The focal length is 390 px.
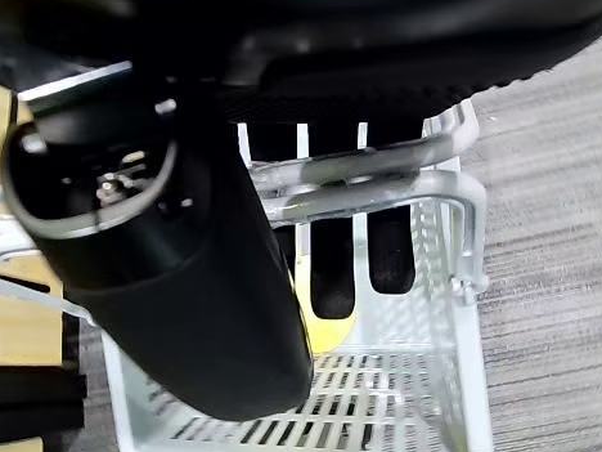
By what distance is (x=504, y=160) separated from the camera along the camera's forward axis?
0.625 m

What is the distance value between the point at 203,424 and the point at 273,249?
1.011 feet

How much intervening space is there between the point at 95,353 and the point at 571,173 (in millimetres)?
821

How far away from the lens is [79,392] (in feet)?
2.050

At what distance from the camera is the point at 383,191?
93 mm

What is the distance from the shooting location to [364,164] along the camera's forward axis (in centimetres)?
9.2

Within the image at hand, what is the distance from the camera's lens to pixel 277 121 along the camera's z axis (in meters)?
0.071

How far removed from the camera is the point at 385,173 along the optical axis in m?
0.093

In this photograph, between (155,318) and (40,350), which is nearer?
(155,318)

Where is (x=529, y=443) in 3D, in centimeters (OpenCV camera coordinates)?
(29.8, 28.4, 49.4)

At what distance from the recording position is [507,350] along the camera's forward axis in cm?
53.4

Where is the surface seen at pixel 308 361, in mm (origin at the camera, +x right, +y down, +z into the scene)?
(2, 31, 89)

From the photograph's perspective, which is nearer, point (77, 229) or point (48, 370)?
point (77, 229)

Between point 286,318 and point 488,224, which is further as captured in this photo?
point 488,224

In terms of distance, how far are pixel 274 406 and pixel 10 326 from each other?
1.971 feet

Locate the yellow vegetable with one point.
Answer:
[326,323]

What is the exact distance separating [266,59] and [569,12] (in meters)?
0.037

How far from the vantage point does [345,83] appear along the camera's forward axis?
2.17 inches
